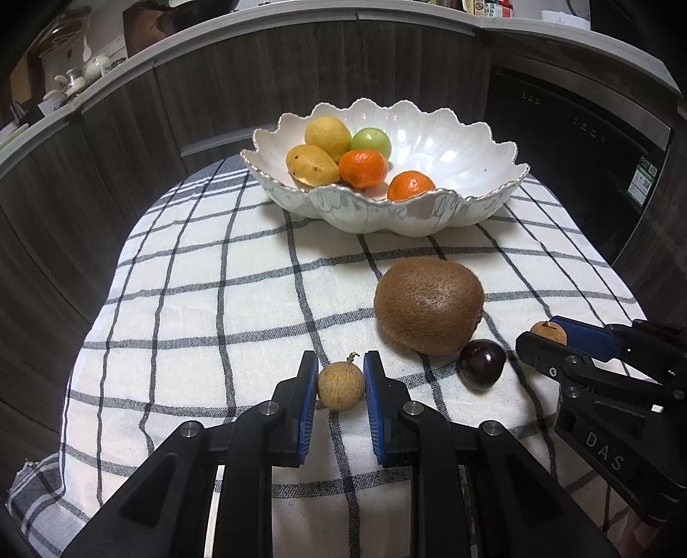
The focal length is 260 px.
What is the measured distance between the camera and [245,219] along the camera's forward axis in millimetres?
252

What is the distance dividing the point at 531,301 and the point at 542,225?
128 millimetres

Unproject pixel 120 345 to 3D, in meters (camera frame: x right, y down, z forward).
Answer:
(-0.185, 0.045, 0.161)

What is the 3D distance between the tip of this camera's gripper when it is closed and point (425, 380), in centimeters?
5.3

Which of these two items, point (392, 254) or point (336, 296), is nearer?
point (336, 296)

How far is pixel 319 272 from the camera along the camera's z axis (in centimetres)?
20.0

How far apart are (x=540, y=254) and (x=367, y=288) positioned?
0.178 m

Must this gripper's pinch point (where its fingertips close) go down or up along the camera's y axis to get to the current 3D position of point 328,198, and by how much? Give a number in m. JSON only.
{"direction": "up", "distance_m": 0.092}

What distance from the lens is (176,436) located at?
0.059 meters

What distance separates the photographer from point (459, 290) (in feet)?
0.407

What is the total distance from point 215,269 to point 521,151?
76.2 centimetres

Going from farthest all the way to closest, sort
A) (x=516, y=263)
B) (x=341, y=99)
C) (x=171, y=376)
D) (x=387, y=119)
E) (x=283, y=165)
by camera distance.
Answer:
(x=341, y=99), (x=387, y=119), (x=283, y=165), (x=516, y=263), (x=171, y=376)

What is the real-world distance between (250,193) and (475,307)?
10.62 inches

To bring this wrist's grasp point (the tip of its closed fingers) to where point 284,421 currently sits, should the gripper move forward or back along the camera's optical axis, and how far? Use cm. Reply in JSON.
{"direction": "back", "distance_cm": 5.5}

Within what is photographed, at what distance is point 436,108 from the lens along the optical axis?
638 millimetres

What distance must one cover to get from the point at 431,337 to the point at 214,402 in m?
0.130

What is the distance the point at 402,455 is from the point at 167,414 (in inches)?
5.79

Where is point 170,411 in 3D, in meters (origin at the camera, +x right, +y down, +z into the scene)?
(-0.109, 0.077, 0.130)

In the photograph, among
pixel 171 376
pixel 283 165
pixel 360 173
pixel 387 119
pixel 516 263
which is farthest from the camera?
pixel 387 119

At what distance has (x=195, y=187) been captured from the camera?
1.044 feet

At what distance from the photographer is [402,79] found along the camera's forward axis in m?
0.565

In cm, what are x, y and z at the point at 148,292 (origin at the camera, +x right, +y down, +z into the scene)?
(-17.7, 0.1, 19.7)

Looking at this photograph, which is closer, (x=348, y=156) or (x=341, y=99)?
(x=348, y=156)

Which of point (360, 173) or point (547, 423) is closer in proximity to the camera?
point (547, 423)

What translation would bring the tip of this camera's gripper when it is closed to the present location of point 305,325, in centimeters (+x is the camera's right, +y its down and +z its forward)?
(-2.3, -1.3, 4.1)

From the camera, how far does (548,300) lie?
168mm

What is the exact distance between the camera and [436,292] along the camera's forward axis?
0.125 m
